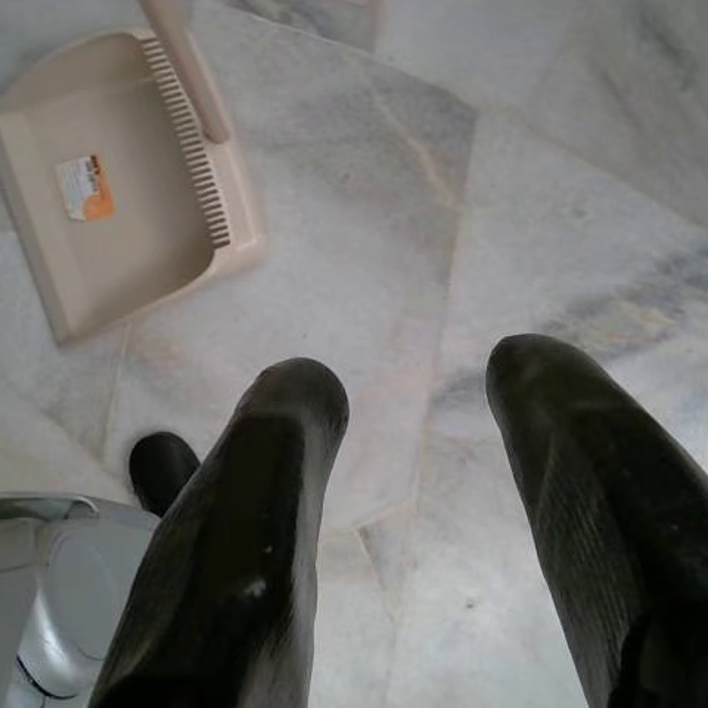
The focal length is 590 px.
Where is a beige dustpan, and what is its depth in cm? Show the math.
Location: (112, 146)
Edge pixels: (67, 48), (169, 296)
Size in pixels = √((169 − 67)² + (296 − 48)²) = 268 px
Actual size ≈ 25.2 cm
Depth = focal length × actual size ÷ size in pixels = 590 × 25.2 ÷ 268 = 55.5 cm
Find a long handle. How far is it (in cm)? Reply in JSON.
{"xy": [168, 30], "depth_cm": 34.1}
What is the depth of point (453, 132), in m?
0.657
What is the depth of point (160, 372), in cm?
62.7
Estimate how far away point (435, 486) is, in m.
0.644
